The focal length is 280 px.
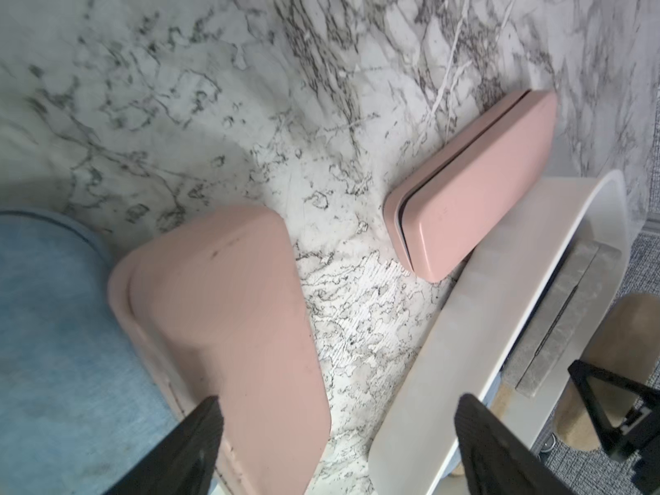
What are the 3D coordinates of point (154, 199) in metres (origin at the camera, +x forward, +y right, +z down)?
(0.121, -0.076, -0.020)

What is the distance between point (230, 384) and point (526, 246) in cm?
23.7

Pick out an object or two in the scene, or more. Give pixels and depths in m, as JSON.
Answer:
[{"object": "blue case", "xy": [15, 343], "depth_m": 0.086}]

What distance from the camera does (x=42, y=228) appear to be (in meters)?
0.091

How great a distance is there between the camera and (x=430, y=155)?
0.200 metres

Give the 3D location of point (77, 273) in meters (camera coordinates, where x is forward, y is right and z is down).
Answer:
(0.093, -0.084, 0.008)

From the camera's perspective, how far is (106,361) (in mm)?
99

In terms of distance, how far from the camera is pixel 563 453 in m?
0.580

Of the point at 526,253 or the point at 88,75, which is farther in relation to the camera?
the point at 526,253

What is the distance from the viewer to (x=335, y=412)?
231 millimetres

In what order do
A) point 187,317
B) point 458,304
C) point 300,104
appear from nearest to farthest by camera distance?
point 187,317, point 300,104, point 458,304

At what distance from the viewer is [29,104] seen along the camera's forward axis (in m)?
0.095

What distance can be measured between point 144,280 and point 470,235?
0.199 metres

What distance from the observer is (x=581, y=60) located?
0.267m

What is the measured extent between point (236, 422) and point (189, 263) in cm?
6.4

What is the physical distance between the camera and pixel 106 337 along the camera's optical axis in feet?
0.320

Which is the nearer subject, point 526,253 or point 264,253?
point 264,253

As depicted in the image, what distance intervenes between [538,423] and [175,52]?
0.488 m
